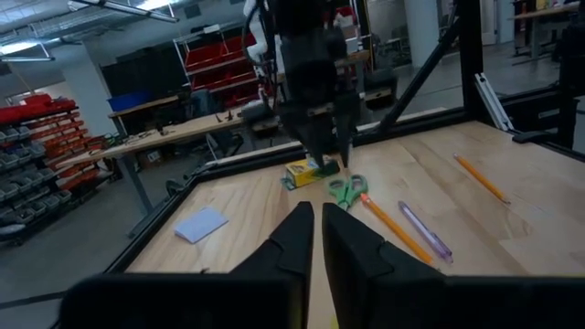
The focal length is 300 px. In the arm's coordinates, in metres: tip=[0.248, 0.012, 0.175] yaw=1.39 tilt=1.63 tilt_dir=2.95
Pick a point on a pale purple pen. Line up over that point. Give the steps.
Pale purple pen: pixel (443, 252)
Spot straight below the gripper: below the picture
Error right in the picture ≈ 0.121 m
Error up in the picture ≈ 0.195 m
Picture right, in the arm's axes = (cos(yaw), sin(yaw)) = (cos(1.39), sin(1.39)) = (0.180, 0.984)
Picture up, in the arm's axes = (-sin(yaw), cos(yaw)) = (-0.984, 0.180)
Move = error right · picture right + error up · picture up = 0.121 · (0.180, 0.984) + 0.195 · (-0.984, 0.180) = (-0.170, 0.154) m
Target = tip + move = (0.248, 0.012) + (-0.170, 0.154) = (0.078, 0.166) m
Length of the move = √((-0.170)² + 0.154²) = 0.229 m
Lined up before the move (within 0.02 m)? 0.229 ≥ 0.02, so no
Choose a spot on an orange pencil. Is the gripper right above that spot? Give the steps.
Orange pencil: pixel (413, 245)
Spot straight below the gripper: below the picture
Error right in the picture ≈ 0.095 m
Error up in the picture ≈ 0.219 m
Picture right, in the arm's axes = (cos(yaw), sin(yaw)) = (cos(1.39), sin(1.39)) = (0.180, 0.984)
Picture up, in the arm's axes = (-sin(yaw), cos(yaw)) = (-0.984, 0.180)
Move = error right · picture right + error up · picture up = 0.095 · (0.180, 0.984) + 0.219 · (-0.984, 0.180) = (-0.198, 0.133) m
Target = tip + move = (0.248, 0.012) + (-0.198, 0.133) = (0.050, 0.145) m
Length of the move = √((-0.198)² + 0.133²) = 0.239 m
Lined up (within 0.02 m)? 0.239 ≥ 0.02, so no
